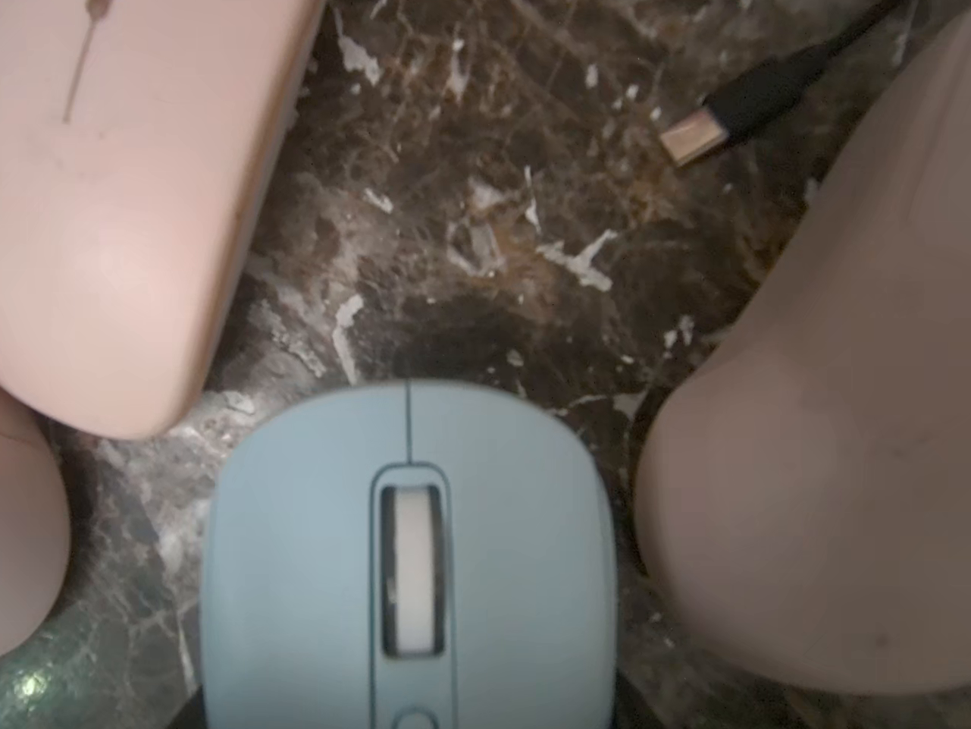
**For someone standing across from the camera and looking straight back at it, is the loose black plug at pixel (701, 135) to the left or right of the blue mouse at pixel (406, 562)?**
left

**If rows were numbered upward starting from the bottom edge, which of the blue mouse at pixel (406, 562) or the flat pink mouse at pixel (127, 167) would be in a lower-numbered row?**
the blue mouse

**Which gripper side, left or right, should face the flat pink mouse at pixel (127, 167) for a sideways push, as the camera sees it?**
left

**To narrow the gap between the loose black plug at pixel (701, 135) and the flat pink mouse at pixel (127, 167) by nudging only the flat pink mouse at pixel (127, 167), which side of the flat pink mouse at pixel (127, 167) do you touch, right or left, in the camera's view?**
left

